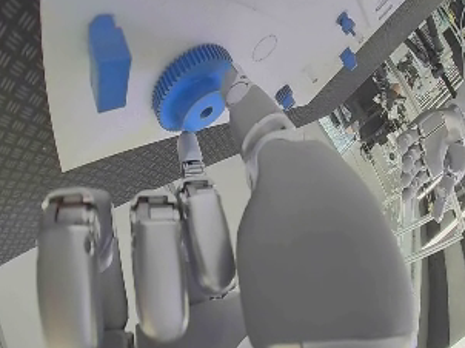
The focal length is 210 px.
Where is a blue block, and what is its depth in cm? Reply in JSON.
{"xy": [108, 59], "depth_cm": 5.6}
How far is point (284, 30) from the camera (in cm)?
14.7
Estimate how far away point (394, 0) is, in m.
0.19
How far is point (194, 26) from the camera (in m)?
0.10
